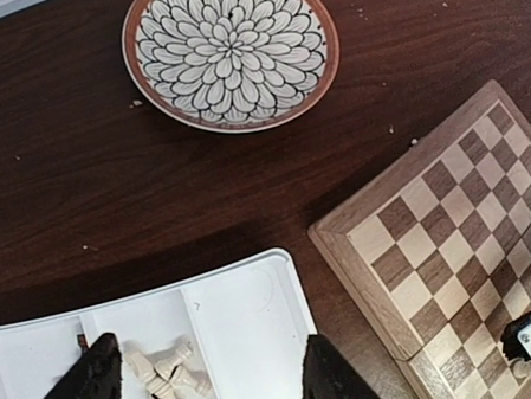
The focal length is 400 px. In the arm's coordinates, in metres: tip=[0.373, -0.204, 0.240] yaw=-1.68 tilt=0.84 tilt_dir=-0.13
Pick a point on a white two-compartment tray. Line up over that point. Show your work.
White two-compartment tray: pixel (244, 319)
Where the gripper would land: (208, 326)
Error right in the image ≈ 0.029 m
Error up in the image ≈ 0.006 m
Image right, in the arm's axes = (cos(yaw), sin(yaw)) = (cos(-1.68), sin(-1.68)) = (-0.109, -0.994)
Image up, in the arm's axes = (-sin(yaw), cos(yaw)) = (0.994, -0.109)
Move = error right × image right + error up × image up = 0.029 × (-0.109, -0.994) + 0.006 × (0.994, -0.109) = (0.003, -0.029) m
Target = tip + move = (0.373, -0.204) + (0.003, -0.029) = (0.376, -0.233) m
Length of the move = √(0.003² + (-0.029)²) = 0.029 m
Lined up to begin with (within 0.02 m)? 0.029 ≥ 0.02, so no
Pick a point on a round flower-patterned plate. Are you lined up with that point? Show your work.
Round flower-patterned plate: pixel (231, 42)
Where the gripper would land: (208, 326)
Error right in the image ≈ 0.022 m
Error up in the image ≈ 0.265 m
Image right, in the arm's axes = (cos(yaw), sin(yaw)) = (cos(-1.68), sin(-1.68)) = (-0.109, -0.994)
Image up, in the arm's axes = (-sin(yaw), cos(yaw)) = (0.994, -0.109)
Move = error right × image right + error up × image up = 0.022 × (-0.109, -0.994) + 0.265 × (0.994, -0.109) = (0.261, -0.051) m
Target = tip + move = (0.373, -0.204) + (0.261, -0.051) = (0.634, -0.255) m
Length of the move = √(0.261² + (-0.051)²) = 0.266 m
Lined up (within 0.02 m)? 0.266 ≥ 0.02, so no
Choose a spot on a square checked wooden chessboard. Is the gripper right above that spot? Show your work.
Square checked wooden chessboard: pixel (439, 249)
Where the gripper would land: (208, 326)
Error right in the image ≈ 0.202 m
Error up in the image ≈ 0.052 m
Image right, in the arm's axes = (cos(yaw), sin(yaw)) = (cos(-1.68), sin(-1.68)) = (-0.109, -0.994)
Image up, in the arm's axes = (-sin(yaw), cos(yaw)) = (0.994, -0.109)
Move = error right × image right + error up × image up = 0.202 × (-0.109, -0.994) + 0.052 × (0.994, -0.109) = (0.030, -0.206) m
Target = tip + move = (0.373, -0.204) + (0.030, -0.206) = (0.403, -0.410) m
Length of the move = √(0.030² + (-0.206)²) = 0.208 m
Lined up (within 0.02 m)? 0.208 ≥ 0.02, so no
